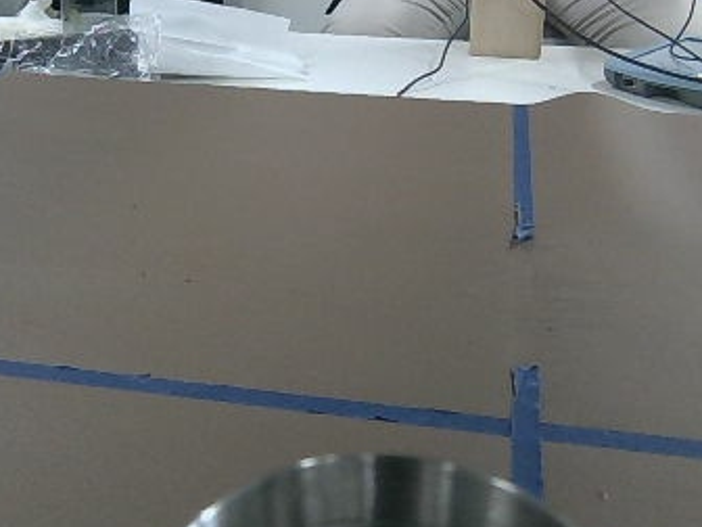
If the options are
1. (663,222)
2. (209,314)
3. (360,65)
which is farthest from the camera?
(360,65)

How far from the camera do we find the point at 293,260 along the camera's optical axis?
1.461 feet

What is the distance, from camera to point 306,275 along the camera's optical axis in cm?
43.2

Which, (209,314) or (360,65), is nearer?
(209,314)

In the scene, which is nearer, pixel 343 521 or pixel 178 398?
pixel 343 521

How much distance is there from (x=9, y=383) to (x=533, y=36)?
1023mm

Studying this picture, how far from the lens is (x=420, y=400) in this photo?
1.132 ft

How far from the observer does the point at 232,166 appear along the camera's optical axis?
55.8 centimetres

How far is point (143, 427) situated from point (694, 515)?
0.17 metres

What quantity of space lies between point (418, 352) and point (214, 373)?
78 mm

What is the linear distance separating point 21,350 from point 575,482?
205 mm

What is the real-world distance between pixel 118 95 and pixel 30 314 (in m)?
0.33

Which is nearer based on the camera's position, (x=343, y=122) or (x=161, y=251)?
(x=161, y=251)

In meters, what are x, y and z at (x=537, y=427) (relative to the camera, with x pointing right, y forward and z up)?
(0.062, 0.331, -0.054)

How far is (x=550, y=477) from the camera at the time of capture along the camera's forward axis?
0.31m

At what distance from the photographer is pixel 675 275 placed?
1.449ft

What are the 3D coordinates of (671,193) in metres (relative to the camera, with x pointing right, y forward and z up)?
(0.174, 0.534, 0.038)

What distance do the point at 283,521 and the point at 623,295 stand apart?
33.1 cm

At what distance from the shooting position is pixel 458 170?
559 mm

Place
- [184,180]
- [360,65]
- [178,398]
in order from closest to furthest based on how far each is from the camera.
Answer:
1. [178,398]
2. [184,180]
3. [360,65]

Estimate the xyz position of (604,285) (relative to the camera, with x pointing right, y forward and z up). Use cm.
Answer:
(11.1, 43.1, -0.9)

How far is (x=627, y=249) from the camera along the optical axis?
464 mm

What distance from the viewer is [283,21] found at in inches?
47.01
